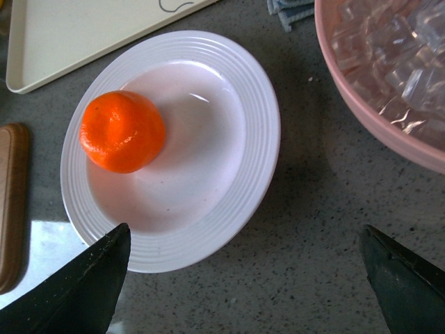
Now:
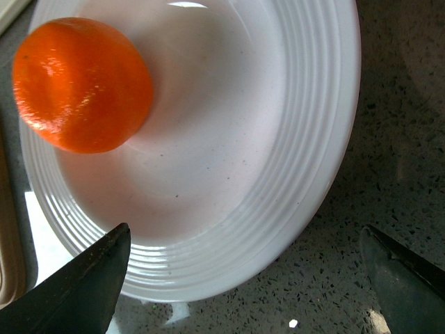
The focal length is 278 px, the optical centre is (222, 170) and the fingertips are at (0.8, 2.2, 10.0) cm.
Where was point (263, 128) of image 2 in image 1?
[229, 172]
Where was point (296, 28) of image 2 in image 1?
[252, 123]
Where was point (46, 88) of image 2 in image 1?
[104, 128]
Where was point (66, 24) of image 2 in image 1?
[126, 95]
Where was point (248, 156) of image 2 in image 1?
[219, 187]
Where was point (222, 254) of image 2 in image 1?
[196, 241]
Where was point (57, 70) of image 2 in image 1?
[115, 119]
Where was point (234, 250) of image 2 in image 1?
[204, 238]
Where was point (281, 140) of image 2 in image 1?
[238, 178]
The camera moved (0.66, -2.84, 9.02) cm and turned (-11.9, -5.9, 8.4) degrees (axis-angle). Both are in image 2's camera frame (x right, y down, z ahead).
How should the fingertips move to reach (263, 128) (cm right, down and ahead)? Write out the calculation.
Match in image 1: (229, 172)
Lens distortion: small
Without the rotation = (229, 172) rotated by (11.9, 5.9, -8.4) degrees = (254, 110)
Parallax in y = 110 - 128 = -18 px
Pixels from centre = 110 - 170 = -60 px
Depth = (focal length * move down - pixels from centre * move ahead) / parallax = (278 * (-2.84) - (-60) * 9.02) / (-18) = (-789.52 - (-541.2)) / (-18) = -248.32 / (-18) = 13.8 cm
Right of the camera = (x - centre x) * depth / focal length = (263 - 222) * 13.8 / 278 = 2.0 cm
Down from the camera = (y - centre y) * depth / focal length = (128 - 170) * 13.8 / 278 = -2.1 cm
From the fingertips = (right, down, depth) - fingertips = (2.0, -2.1, 13.8) - (0.8, 2.2, 10.0) = (1.2, -4.3, 3.8) cm
Is that point where the fingertips would close? no
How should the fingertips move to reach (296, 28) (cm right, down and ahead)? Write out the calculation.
Match in image 1: (252, 123)
Lens distortion: small
Without the rotation = (252, 123) rotated by (11.9, 5.9, -8.4) degrees = (272, 53)
Parallax in y = 53 - 28 = 25 px
Pixels from centre = 53 - 170 = -117 px
Depth = (focal length * move down - pixels from centre * move ahead) / parallax = (278 * (-2.84) - (-117) * 9.02) / 25 = (-789.52 - (-1055.34)) / 25 = 265.82 / 25 = 10.6 cm
Right of the camera = (x - centre x) * depth / focal length = (296 - 222) * 10.6 / 278 = 2.8 cm
Down from the camera = (y - centre y) * depth / focal length = (28 - 170) * 10.6 / 278 = -5.4 cm
From the fingertips = (right, down, depth) - fingertips = (2.8, -5.4, 10.6) - (0.8, 2.2, 10.0) = (2.0, -7.6, 0.6) cm
Is that point where the fingertips would close? no
